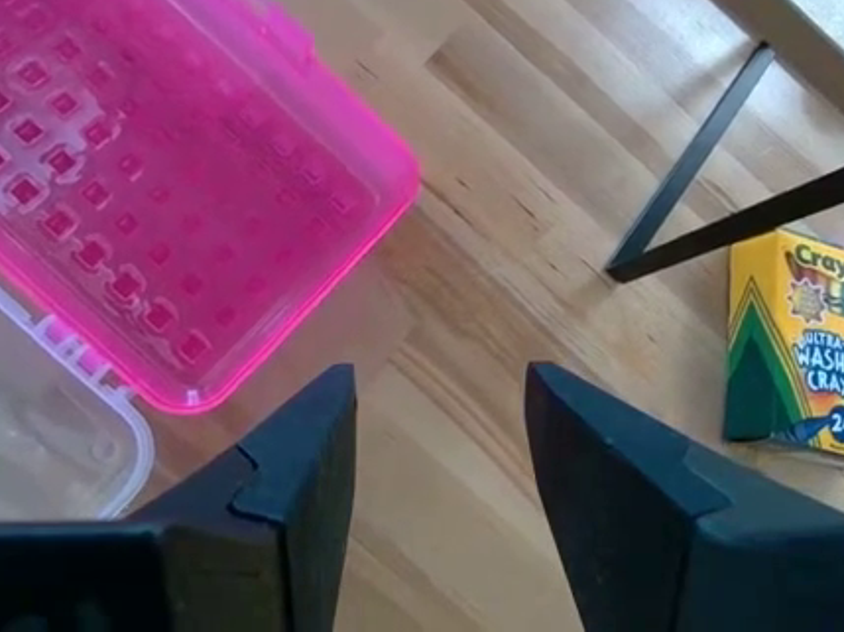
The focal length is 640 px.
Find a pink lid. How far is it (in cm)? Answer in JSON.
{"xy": [85, 140], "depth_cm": 25.0}
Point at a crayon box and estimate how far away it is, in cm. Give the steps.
Location: (813, 349)
Edges: (811, 449), (819, 241)
Apparent size = sqrt((819 - 811)**2 + (449 - 241)**2) = 208 px
Physical size ~ 9.8 cm
Distance from the camera = focal length * physical size / apparent size = 640 * 9.8 / 208 = 30.2 cm
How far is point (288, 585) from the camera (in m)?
0.061
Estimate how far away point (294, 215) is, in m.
0.264
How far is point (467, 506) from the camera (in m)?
0.262
